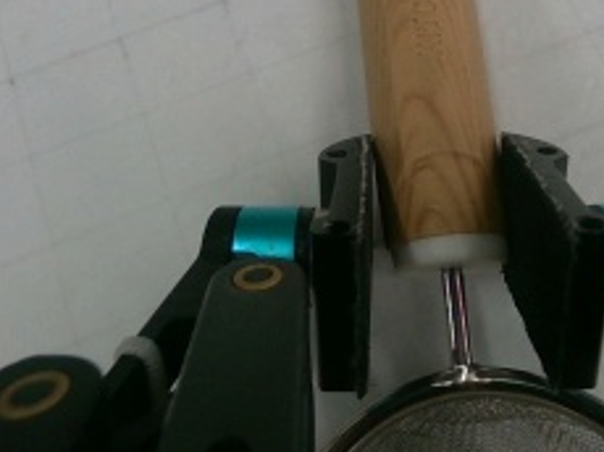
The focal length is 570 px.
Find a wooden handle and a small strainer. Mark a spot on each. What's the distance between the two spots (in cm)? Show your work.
Wooden handle: at (421, 45), depth: about 9.5 cm
Small strainer: at (474, 421), depth: about 8.5 cm
Offset across the image: about 5.9 cm
Depth offset = 9.5 - 8.5 = 1.0 cm
Total distance = sqrt(offset across the image^2 + depth offset^2) = sqrt(5.9^2 + 1.0^2) = 6.0 cm
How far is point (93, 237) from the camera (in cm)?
11.3
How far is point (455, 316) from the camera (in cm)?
8.8
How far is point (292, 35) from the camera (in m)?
0.127
